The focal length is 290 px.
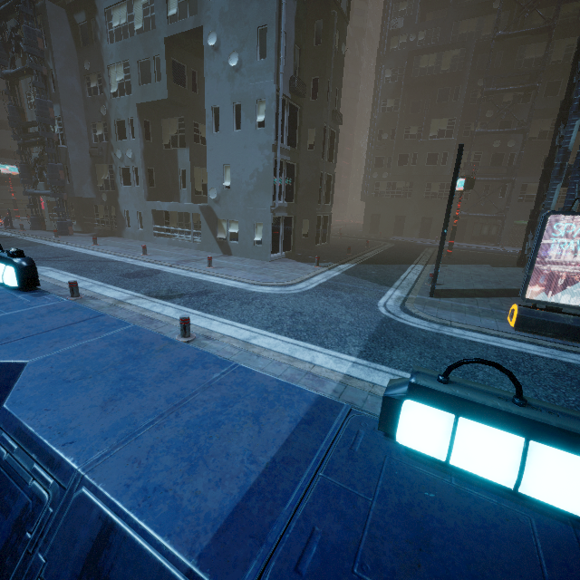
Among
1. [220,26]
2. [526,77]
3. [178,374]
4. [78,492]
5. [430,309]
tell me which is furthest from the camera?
[526,77]

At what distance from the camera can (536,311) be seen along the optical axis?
27.1ft

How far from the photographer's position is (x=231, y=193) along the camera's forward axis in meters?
16.7

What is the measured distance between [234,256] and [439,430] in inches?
665

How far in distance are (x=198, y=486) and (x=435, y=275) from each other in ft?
37.6

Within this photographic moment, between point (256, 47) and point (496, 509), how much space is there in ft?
59.5

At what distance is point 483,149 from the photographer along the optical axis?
30172mm

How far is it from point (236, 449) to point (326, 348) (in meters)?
5.55

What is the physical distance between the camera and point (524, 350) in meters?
7.41

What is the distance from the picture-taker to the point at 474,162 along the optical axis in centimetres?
3089

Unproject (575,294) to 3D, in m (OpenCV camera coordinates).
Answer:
(12.81, 0.18, 12.99)

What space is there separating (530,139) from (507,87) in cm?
562

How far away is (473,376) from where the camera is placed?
6098 millimetres

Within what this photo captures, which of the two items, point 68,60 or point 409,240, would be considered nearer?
point 68,60

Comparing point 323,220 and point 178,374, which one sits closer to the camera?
point 178,374

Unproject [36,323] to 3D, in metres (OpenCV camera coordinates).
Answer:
(-2.55, 0.33, 2.92)

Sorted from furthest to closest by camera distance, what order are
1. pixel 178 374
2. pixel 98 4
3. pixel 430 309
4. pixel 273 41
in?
1. pixel 98 4
2. pixel 273 41
3. pixel 430 309
4. pixel 178 374

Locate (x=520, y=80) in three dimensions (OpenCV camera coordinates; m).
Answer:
(21.32, -19.40, 26.81)

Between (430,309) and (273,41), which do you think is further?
(273,41)

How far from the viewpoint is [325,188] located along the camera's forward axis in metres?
21.5

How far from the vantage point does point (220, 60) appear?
15102 millimetres

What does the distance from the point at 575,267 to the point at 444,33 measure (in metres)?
31.6

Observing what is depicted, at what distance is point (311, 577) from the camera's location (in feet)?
3.42
